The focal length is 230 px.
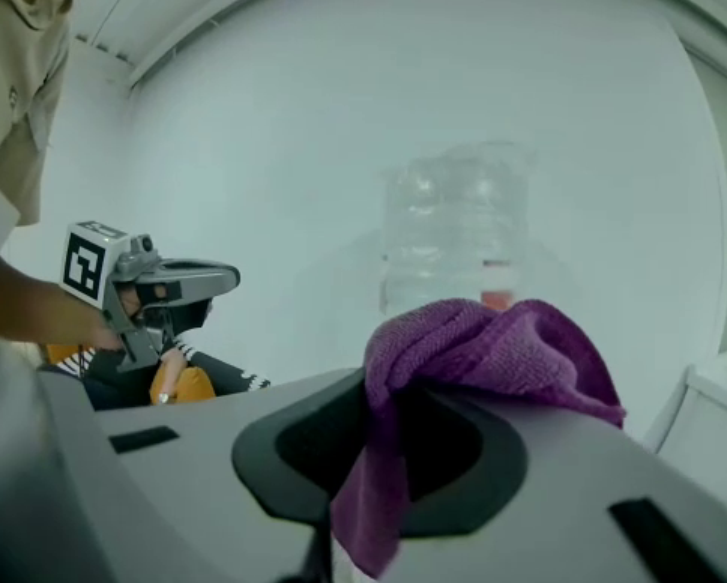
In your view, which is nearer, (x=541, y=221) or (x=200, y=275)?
(x=200, y=275)

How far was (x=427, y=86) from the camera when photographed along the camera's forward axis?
20.88 inches

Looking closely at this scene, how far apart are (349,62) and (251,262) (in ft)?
2.820

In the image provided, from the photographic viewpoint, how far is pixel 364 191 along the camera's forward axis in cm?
65.9

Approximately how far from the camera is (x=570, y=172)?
0.437 m

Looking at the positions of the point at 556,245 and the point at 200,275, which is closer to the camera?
the point at 200,275

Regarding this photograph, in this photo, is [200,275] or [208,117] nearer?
[200,275]

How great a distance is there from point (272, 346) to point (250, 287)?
244 mm

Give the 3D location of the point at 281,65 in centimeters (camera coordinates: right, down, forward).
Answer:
(-40.2, -97.3, 69.6)

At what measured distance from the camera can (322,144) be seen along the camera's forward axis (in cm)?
68.3

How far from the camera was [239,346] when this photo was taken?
94.6cm

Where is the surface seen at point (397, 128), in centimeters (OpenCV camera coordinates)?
(9.5, -50.4, 58.9)

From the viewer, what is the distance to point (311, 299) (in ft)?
2.554

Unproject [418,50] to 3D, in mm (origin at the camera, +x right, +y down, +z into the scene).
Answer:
(167, -830, 510)

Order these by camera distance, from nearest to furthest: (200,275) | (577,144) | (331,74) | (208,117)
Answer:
(200,275)
(577,144)
(331,74)
(208,117)

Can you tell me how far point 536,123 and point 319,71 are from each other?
823 mm

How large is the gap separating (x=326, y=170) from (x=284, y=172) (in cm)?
18.0

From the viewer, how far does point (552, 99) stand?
0.403 metres

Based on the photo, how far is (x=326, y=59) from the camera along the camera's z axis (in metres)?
0.627

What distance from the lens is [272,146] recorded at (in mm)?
755

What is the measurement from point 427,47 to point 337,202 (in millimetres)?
654

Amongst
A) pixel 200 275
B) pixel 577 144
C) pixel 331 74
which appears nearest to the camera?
pixel 200 275

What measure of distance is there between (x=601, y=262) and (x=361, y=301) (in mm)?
747
